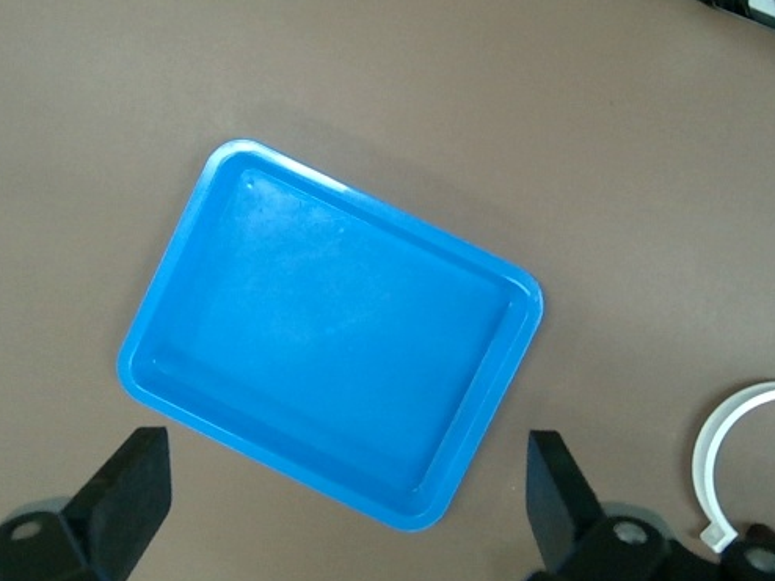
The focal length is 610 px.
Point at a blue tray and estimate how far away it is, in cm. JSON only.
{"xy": [316, 328], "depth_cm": 58.1}
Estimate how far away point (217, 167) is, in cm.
55.0
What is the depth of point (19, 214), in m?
0.58
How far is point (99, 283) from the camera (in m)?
0.59
